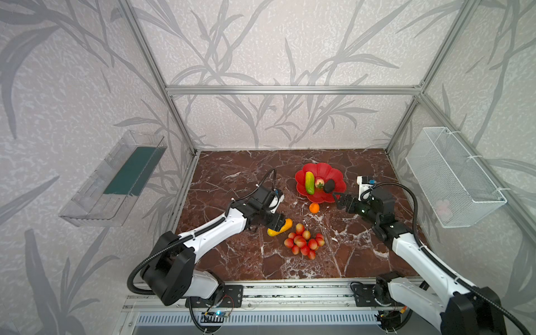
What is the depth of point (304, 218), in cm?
96.1
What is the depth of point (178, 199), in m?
1.075
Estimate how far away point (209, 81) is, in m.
0.946
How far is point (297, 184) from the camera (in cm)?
101.8
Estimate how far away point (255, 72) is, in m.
0.921
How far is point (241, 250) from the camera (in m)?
0.867
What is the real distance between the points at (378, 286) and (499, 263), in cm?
38.5
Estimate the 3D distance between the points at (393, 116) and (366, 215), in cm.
68.3
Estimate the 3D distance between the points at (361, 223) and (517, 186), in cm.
51.5
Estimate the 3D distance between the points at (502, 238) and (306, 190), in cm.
69.3
